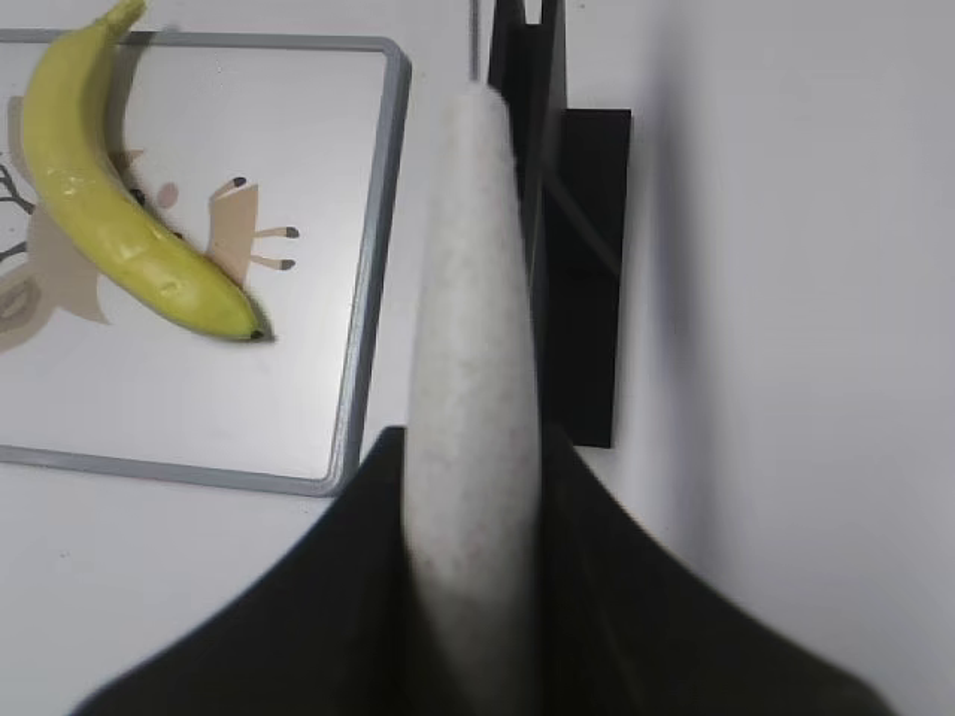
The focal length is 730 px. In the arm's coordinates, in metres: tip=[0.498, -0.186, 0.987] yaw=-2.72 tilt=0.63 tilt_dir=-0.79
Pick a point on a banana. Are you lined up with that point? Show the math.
Banana: at (135, 249)
Spot straight below the gripper: (473, 484)
Error right in the picture ≈ -0.188 m
Error up in the picture ≈ 0.093 m
Picture right, in the arm's axes = (cos(yaw), sin(yaw)) = (cos(-2.72), sin(-2.72)) = (-0.912, -0.409)
Picture up, in the arm's axes = (-sin(yaw), cos(yaw)) = (0.409, -0.912)
Move = error right · picture right + error up · picture up = -0.188 · (-0.912, -0.409) + 0.093 · (0.409, -0.912) = (0.209, -0.008) m
New position = tip + move = (0.498, -0.186) + (0.209, -0.008) = (0.707, -0.194) m
Length of the move = √(0.209² + (-0.008)²) = 0.209 m
Lined up (within 0.02 m)? 0.209 ≥ 0.02, so no
